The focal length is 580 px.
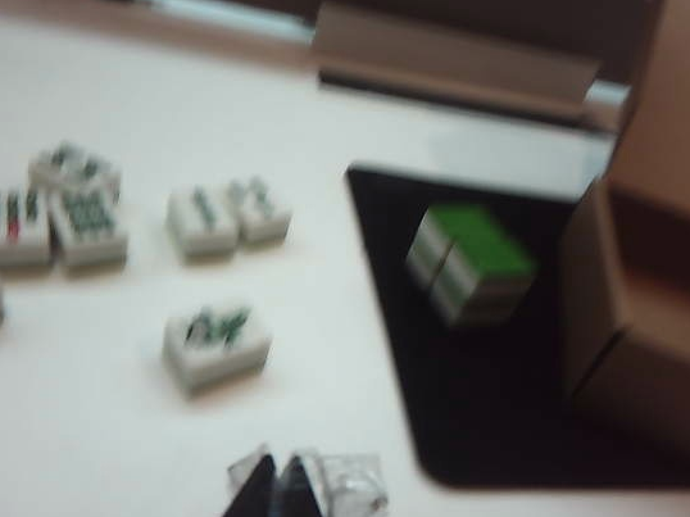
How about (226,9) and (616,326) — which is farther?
(226,9)

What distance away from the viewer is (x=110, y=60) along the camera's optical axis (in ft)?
1.752

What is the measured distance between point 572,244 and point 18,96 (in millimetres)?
436

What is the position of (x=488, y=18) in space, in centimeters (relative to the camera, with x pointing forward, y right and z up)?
(71.8, 17.6, 29.6)

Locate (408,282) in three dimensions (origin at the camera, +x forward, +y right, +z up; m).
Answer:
(0.386, 0.042, -0.016)

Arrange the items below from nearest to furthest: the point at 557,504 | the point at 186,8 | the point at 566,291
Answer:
1. the point at 557,504
2. the point at 566,291
3. the point at 186,8

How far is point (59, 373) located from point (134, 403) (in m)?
0.038

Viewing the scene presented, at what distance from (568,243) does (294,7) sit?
430 mm

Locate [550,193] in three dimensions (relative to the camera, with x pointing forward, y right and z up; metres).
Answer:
(0.553, 0.194, 0.062)

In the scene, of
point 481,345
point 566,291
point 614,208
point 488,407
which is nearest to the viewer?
point 488,407

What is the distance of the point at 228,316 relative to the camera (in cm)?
29.3

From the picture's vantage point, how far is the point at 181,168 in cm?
42.4

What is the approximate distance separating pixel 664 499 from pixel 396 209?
25.2cm

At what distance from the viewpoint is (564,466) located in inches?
11.94

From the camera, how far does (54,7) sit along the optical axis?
600mm

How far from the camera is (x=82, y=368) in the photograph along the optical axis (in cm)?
27.5

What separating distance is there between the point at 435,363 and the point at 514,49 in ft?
1.720

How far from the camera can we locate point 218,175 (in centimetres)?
43.1

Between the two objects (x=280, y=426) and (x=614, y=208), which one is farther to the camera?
(x=614, y=208)

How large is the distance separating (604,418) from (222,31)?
56.8 centimetres

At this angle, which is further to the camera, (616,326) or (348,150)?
(348,150)

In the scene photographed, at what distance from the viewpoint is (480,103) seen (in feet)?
2.297

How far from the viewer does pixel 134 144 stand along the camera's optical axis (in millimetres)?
435
